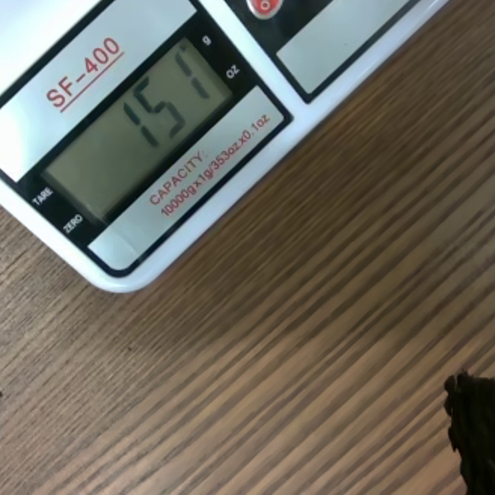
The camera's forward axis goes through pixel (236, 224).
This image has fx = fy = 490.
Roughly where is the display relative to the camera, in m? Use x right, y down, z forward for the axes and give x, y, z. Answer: (-0.020, -0.030, 0.130)
